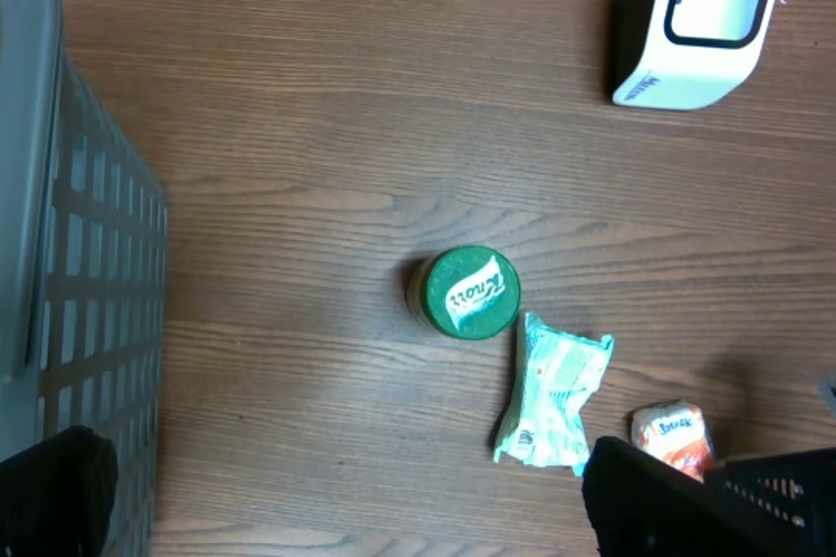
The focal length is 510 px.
Q: The grey basket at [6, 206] right of the gripper? Write 1 for yes and 0 for no.
A: 0
Q: I'm aiming for the green-lidded jar: left or right from here? Tell me briefly.
A: Right, as far as I can tell.
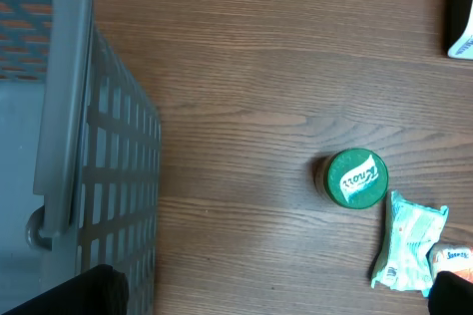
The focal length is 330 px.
Q: The grey basket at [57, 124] right of the gripper? Write 1 for yes and 0 for no.
A: 0
Q: I'm aiming for the green-lidded jar: left or right from here? Tell me briefly.
A: Right, as far as I can tell.
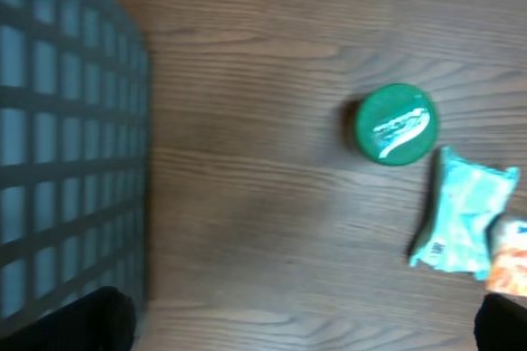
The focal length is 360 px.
Q: The green-lidded jar right of the gripper? Write 1 for yes and 0 for no.
A: 1
